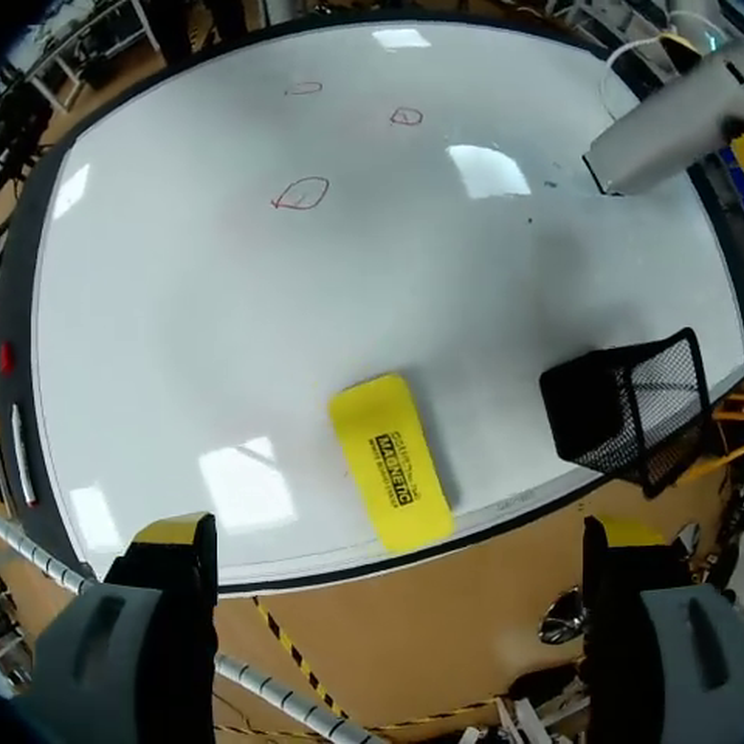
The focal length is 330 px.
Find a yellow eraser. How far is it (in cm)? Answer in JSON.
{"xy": [372, 414], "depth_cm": 18.8}
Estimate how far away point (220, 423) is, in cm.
20.3
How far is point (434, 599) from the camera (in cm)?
100.2
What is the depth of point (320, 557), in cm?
20.7
